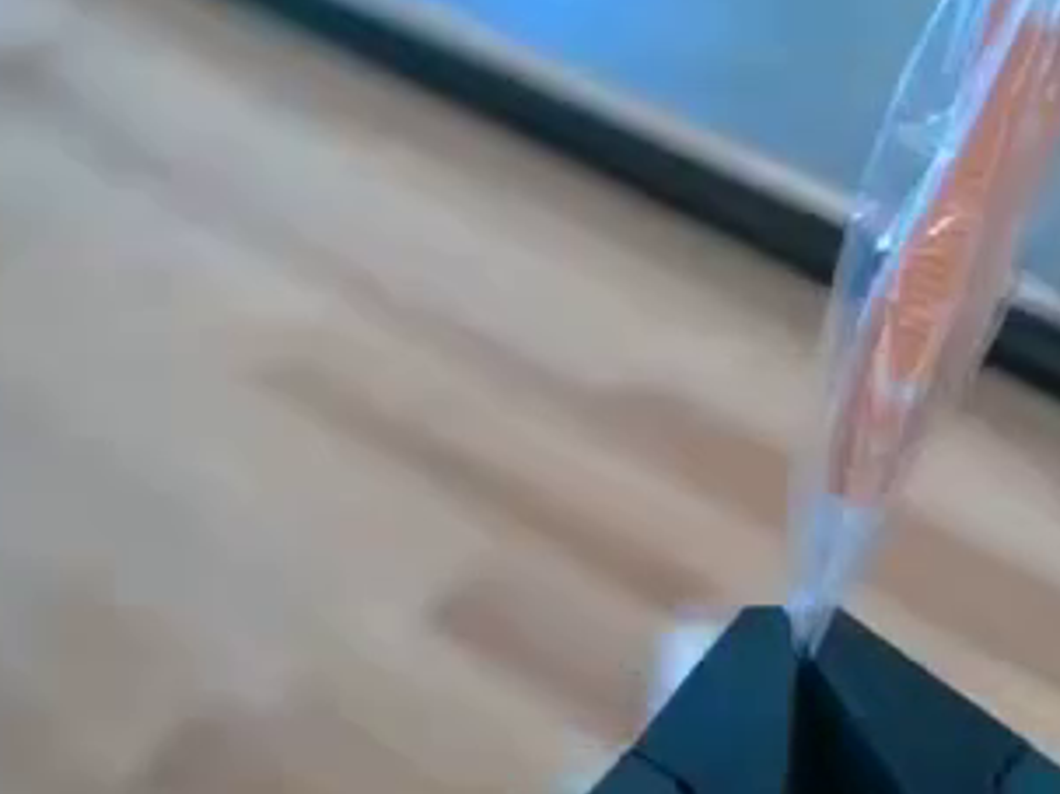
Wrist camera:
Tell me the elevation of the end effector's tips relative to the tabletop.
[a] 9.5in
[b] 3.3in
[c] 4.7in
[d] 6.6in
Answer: a
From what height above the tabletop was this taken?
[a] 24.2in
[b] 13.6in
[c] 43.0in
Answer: b
